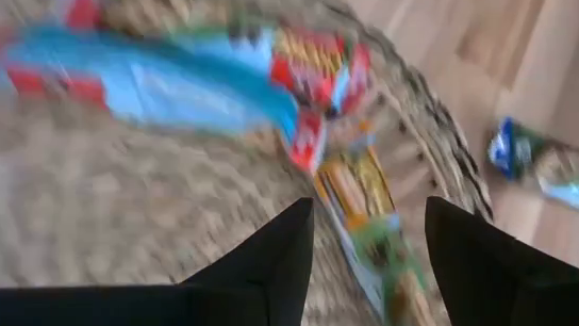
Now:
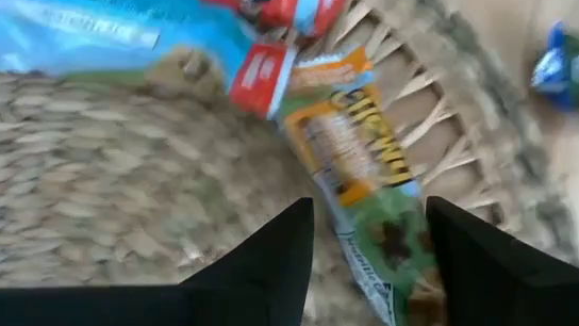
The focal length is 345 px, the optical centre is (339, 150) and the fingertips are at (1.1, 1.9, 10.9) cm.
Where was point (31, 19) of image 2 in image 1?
[164, 91]
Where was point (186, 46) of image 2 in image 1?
[262, 116]
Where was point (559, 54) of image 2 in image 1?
[507, 138]
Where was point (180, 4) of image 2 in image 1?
[257, 87]
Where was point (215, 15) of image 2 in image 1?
[280, 96]
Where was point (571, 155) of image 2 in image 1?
[510, 210]
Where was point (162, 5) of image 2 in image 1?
[247, 87]
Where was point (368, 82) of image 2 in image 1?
[370, 144]
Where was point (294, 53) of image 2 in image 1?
[326, 124]
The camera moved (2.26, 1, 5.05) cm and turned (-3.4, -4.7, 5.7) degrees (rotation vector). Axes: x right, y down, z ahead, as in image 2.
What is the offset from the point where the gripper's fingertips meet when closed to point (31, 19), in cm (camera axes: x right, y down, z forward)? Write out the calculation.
Same point in image 1: (164, 91)
Lens distortion: small
With the camera's turn undone = (164, 91) rotated by (3.4, 4.7, -5.7) degrees = (191, 88)
Disparity in x = 191 - 31 = 160 px
Pixels from centre = 191 - 339 = -148 px
Depth = (focal length × move right - pixels from centre × move ahead) / disparity = (345 × 2.26 - (-148) × 5.05) / 160 = (779.7 - (-747.4)) / 160 = 1527.1 / 160 = 9.5 cm
Right of the camera = (x - centre x) × depth / focal length = (31 - 339) × 9.5 / 345 = -8.5 cm
Down from the camera = (y - centre y) × depth / focal length = (19 - 150) × 9.5 / 345 = -3.6 cm
Offset = (right, down, depth) - fingertips = (-8.5, -3.6, 9.5) - (1.1, 1.9, 10.9) = (-9.6, -5.5, -1.4) cm
Between the fingers? no
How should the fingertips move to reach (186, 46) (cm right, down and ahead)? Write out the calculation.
Same point in image 1: (262, 116)
Lens distortion: small
With the camera's turn undone = (262, 116) rotated by (3.4, 4.7, -5.7) degrees = (287, 102)
Disparity in x = 287 - 186 = 101 px
Pixels from centre = 287 - 339 = -52 px
Depth = (focal length × move right - pixels from centre × move ahead) / disparity = (345 × 2.26 - (-52) × 5.05) / 101 = (779.7 - (-262.6)) / 101 = 1042.3 / 101 = 10.3 cm
Right of the camera = (x - centre x) × depth / focal length = (186 - 339) × 10.3 / 345 = -4.6 cm
Down from the camera = (y - centre y) × depth / focal length = (46 - 150) × 10.3 / 345 = -3.1 cm
Offset = (right, down, depth) - fingertips = (-4.6, -3.1, 10.3) - (1.1, 1.9, 10.9) = (-5.7, -5.0, -0.6) cm
Between the fingers? no
